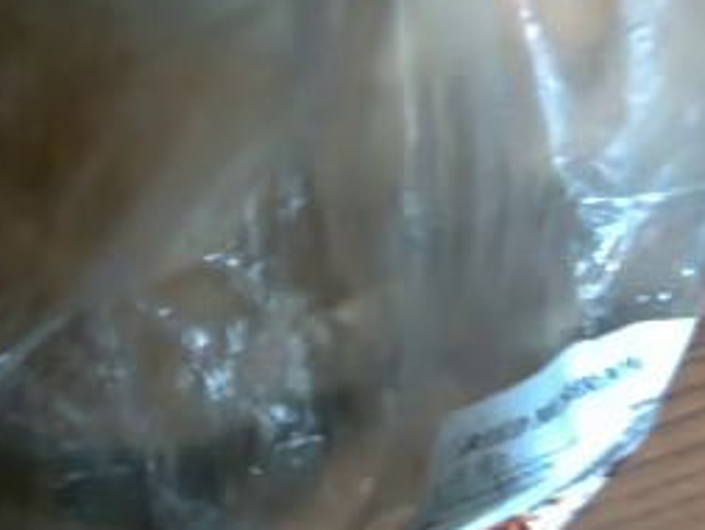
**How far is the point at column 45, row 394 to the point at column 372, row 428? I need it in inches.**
1.1 in

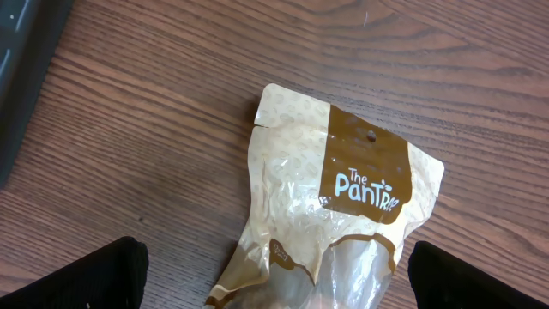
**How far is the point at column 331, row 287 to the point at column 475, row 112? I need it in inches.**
6.9 in

